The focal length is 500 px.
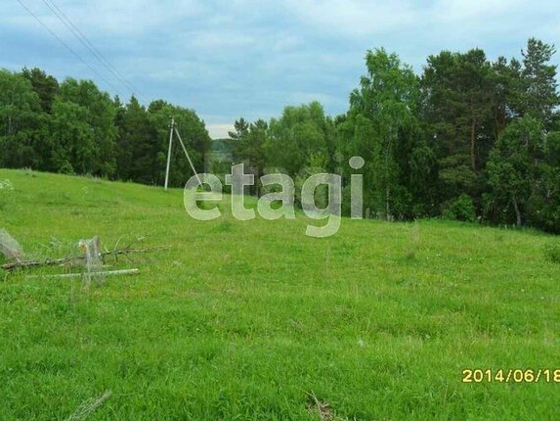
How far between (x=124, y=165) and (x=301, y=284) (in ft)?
221

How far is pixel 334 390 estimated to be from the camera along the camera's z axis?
4.28 m

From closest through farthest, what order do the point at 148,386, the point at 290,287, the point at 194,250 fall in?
the point at 148,386
the point at 290,287
the point at 194,250

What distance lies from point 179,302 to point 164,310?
2.03ft

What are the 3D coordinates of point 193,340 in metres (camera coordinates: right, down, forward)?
(-0.93, 1.40, 5.43)

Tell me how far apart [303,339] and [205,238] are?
28.6 ft

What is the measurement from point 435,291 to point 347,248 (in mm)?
4772

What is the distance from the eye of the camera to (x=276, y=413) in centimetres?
400

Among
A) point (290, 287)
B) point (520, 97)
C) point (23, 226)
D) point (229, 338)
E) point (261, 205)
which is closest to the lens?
point (229, 338)

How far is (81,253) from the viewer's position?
366 inches

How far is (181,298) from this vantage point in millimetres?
7243

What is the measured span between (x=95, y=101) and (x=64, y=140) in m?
9.03

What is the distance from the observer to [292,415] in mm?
3931

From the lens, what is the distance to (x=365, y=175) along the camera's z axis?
151 feet

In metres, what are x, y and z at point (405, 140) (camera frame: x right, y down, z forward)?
(10.74, -6.00, 43.46)

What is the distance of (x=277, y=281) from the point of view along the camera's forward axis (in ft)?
29.3

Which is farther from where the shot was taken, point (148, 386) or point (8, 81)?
point (8, 81)

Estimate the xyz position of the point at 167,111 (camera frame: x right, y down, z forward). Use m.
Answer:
(-16.16, -14.26, 72.39)

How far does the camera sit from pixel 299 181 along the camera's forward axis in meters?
57.2

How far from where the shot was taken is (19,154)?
185 feet

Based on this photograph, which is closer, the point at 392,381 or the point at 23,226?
the point at 392,381

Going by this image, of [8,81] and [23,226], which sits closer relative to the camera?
[23,226]

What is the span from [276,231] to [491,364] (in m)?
11.2
